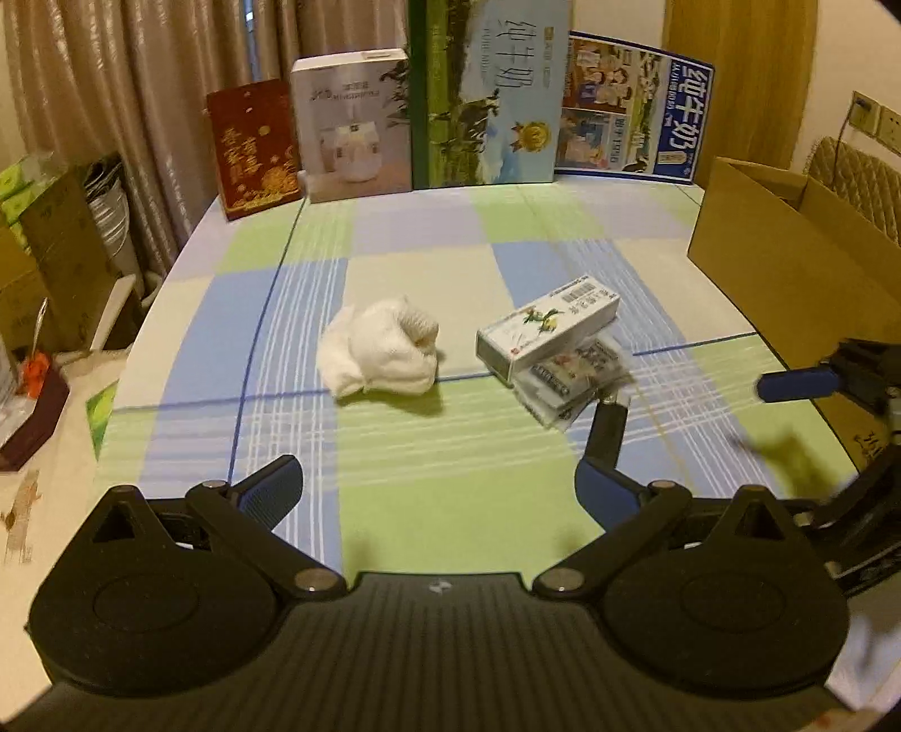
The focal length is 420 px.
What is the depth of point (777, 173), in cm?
34.4
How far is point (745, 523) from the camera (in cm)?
6.9
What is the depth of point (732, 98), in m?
0.574
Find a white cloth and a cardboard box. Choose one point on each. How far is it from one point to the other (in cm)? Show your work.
White cloth: pixel (380, 347), depth ~ 25.0 cm
Cardboard box: pixel (752, 250), depth ~ 31.5 cm
Gap in the image plane ~ 35.1 cm
Depth gap = 31.5 - 25.0 = 6.5 cm
Total distance = sqrt(gap in the image plane**2 + depth gap**2) = sqrt(35.1**2 + 6.5**2) = 35.7 cm
